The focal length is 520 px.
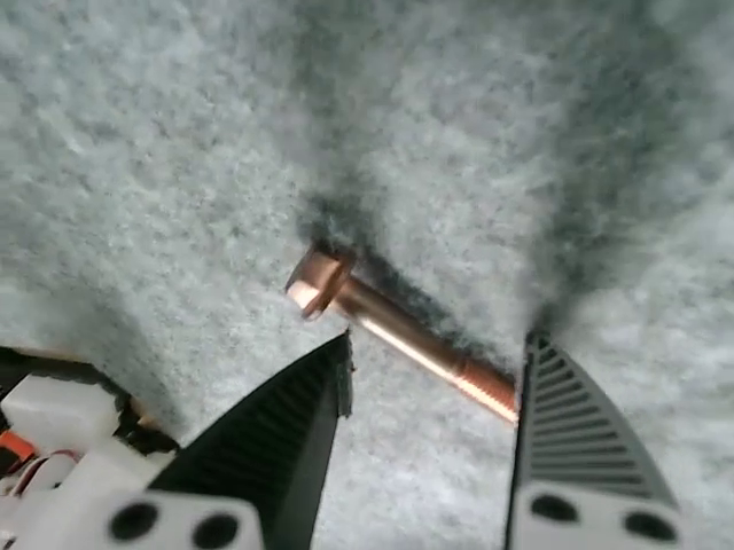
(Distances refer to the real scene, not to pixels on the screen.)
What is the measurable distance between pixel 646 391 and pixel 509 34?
3.45 inches

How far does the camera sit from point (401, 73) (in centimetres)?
9.8

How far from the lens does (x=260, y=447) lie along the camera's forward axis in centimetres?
9.5

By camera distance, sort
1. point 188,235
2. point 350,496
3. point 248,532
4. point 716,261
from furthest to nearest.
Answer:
point 350,496 > point 188,235 > point 716,261 > point 248,532

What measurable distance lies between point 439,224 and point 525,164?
0.023 m

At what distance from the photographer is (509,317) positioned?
0.124m

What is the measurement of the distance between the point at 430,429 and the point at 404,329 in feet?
0.147

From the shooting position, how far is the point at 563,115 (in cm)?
9.3

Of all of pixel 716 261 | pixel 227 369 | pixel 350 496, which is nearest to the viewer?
pixel 716 261

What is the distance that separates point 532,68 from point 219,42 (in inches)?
2.46

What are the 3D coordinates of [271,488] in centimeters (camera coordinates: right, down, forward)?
(-1.6, 3.5, 8.6)

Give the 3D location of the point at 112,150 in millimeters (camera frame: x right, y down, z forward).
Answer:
(-66, -32, 135)

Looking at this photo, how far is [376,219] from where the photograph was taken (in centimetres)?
12.0

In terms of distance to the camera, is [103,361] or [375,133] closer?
[375,133]

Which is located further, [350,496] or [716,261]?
[350,496]

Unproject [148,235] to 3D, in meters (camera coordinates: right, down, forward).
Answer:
(-0.064, -0.012, 0.150)

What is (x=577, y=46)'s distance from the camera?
0.086 meters

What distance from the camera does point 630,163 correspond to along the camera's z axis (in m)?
0.094

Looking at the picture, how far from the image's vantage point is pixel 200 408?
0.665 ft

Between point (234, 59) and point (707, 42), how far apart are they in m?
0.086

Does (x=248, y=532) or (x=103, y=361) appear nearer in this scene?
(x=248, y=532)

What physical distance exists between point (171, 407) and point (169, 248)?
0.289 feet

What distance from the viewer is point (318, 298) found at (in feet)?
0.405
